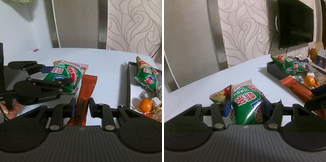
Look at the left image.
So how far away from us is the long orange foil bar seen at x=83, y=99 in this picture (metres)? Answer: 0.145 metres
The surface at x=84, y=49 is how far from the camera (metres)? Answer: 0.503 metres
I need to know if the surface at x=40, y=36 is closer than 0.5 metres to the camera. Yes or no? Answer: No
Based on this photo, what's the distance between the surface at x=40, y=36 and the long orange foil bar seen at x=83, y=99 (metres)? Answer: 0.693 metres
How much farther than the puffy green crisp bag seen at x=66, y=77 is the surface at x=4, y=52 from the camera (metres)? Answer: 0.210 metres
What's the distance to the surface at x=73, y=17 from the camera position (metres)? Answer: 0.462 metres
